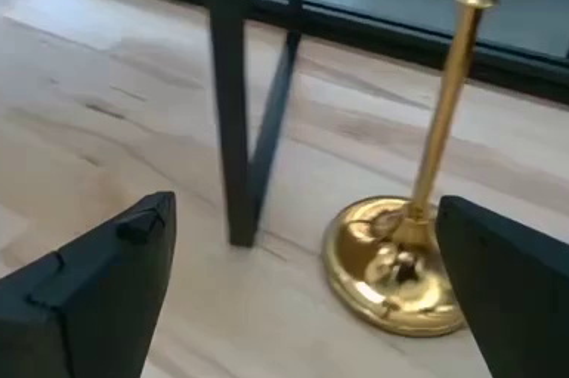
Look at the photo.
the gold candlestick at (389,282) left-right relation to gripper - right
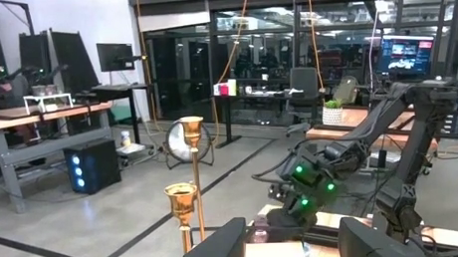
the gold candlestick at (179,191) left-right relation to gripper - left
